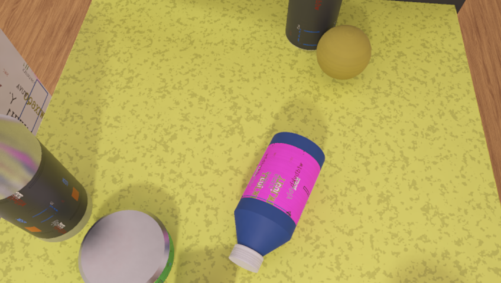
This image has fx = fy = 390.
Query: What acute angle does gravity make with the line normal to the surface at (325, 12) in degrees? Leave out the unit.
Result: 90
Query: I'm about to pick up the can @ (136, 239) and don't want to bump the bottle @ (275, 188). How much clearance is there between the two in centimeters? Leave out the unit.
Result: 6
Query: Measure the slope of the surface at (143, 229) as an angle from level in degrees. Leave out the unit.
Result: 0
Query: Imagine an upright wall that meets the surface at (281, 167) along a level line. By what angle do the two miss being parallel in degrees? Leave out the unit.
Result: 82
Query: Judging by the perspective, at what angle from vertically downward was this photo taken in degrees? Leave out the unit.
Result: 29
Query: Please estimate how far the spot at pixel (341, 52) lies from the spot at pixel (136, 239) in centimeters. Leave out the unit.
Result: 30
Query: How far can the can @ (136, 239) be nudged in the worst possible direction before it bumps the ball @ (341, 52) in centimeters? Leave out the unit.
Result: 26
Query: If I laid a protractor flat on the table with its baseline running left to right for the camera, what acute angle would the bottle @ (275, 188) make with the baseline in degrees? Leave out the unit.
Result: 64
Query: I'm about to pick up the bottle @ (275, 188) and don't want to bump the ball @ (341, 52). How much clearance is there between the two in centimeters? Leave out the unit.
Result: 12
